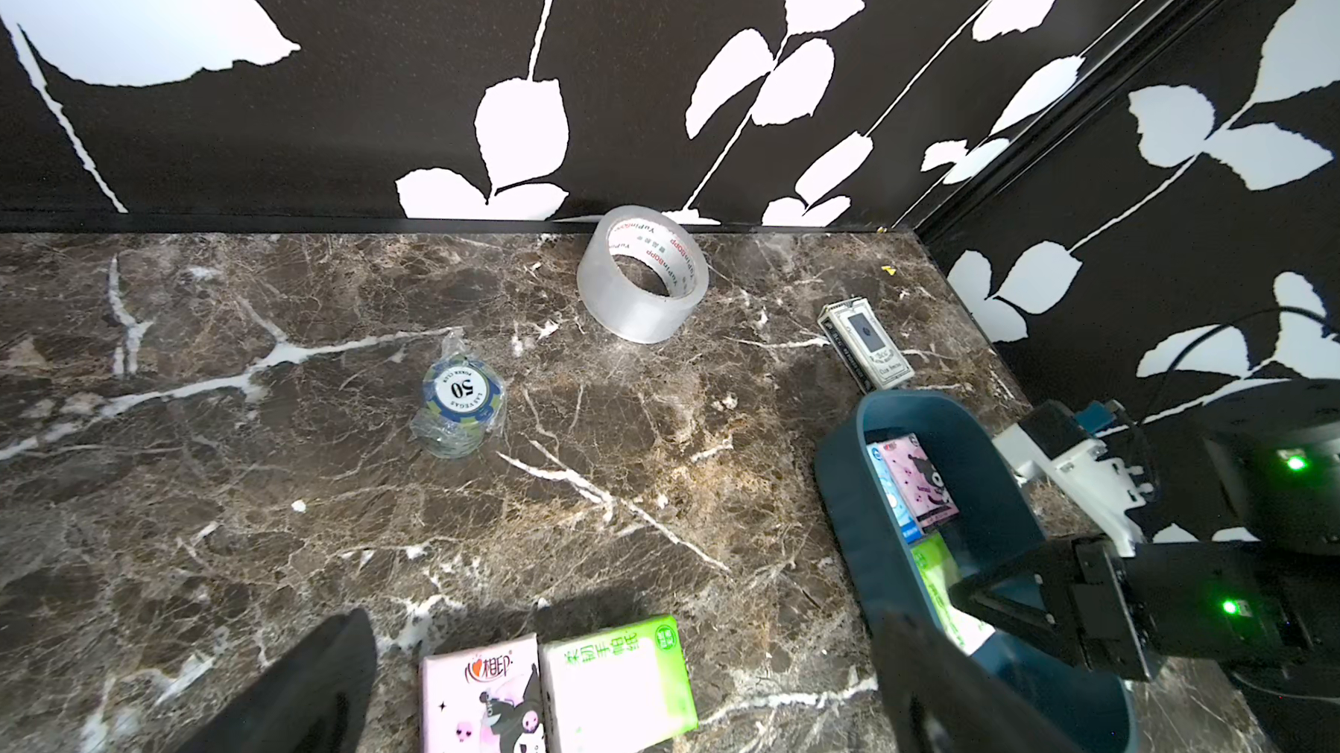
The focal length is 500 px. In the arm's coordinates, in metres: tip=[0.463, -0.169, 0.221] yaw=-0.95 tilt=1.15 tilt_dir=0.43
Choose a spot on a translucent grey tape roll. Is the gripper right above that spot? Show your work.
Translucent grey tape roll: pixel (639, 234)
Going straight down, the gripper lands at: (478, 704)
Gap right in the image ≈ 0.074 m
Gap up in the image ≈ 0.316 m
Image right, in the arm's axes = (cos(yaw), sin(yaw)) = (cos(-0.95), sin(-0.95)) = (0.582, -0.813)
Image up, in the arm's axes = (-sin(yaw), cos(yaw)) = (0.813, 0.582)
Move = gap right × image right + gap up × image up = 0.074 × (0.582, -0.813) + 0.316 × (0.813, 0.582) = (0.300, 0.124) m
Target = tip + move = (0.463, -0.169) + (0.300, 0.124) = (0.763, -0.045) m
Distance to move = √(0.300² + 0.124²) = 0.325 m
Lined up (within 0.02 m)? 0.325 ≥ 0.02, so no
